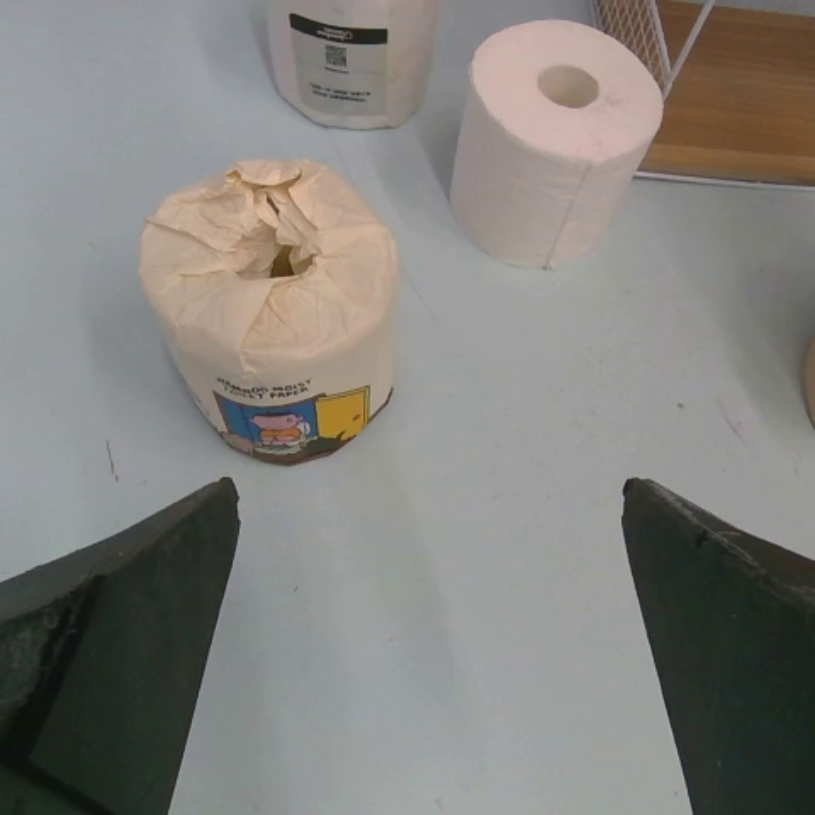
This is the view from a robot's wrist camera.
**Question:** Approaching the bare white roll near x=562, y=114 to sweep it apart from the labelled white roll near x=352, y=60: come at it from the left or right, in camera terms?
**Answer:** left

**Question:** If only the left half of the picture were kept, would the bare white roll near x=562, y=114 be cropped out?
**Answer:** yes

